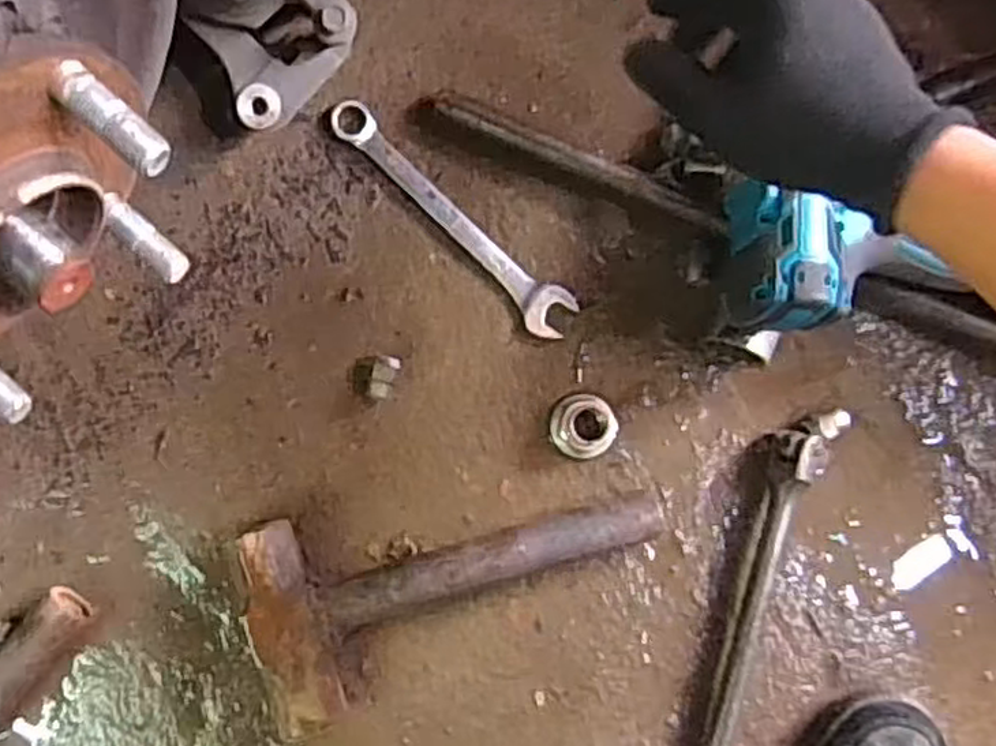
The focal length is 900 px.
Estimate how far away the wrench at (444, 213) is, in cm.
58.4
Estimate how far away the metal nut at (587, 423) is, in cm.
57.7
